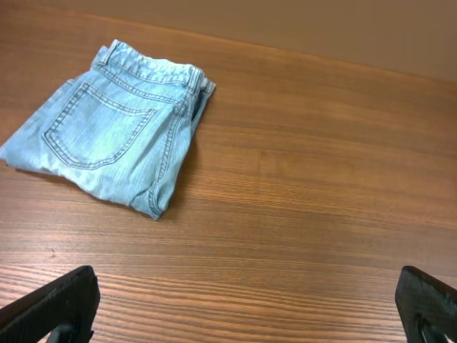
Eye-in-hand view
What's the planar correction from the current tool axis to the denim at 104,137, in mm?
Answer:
Shift 210 mm left and 78 mm down.
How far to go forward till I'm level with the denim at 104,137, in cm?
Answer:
Something like 35 cm.
